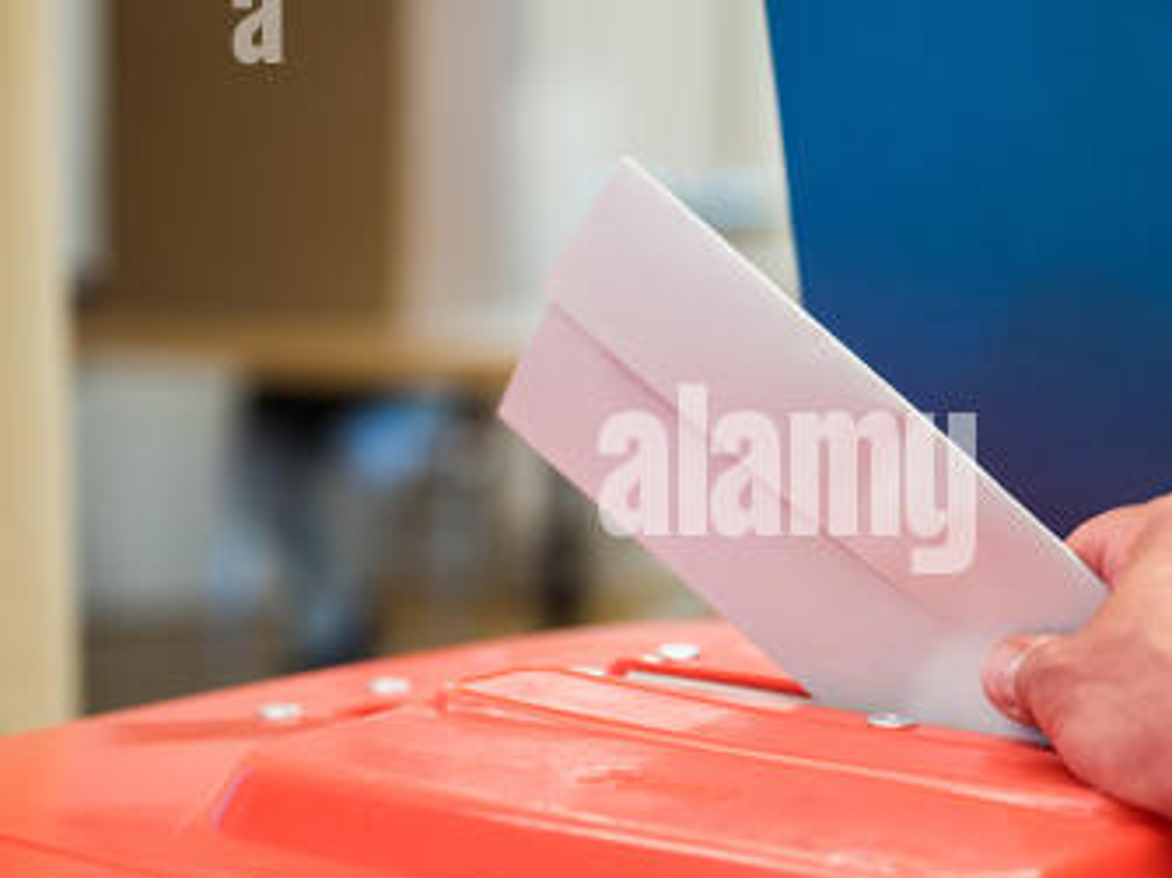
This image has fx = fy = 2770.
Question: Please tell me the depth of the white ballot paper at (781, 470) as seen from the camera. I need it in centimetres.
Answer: 74.5 cm

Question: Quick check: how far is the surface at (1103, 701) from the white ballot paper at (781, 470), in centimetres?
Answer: 11.1 cm

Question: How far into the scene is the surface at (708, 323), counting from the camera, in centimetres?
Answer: 74.8 cm

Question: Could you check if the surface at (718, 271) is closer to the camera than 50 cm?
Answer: no

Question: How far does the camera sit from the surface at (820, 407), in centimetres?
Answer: 73.8 cm

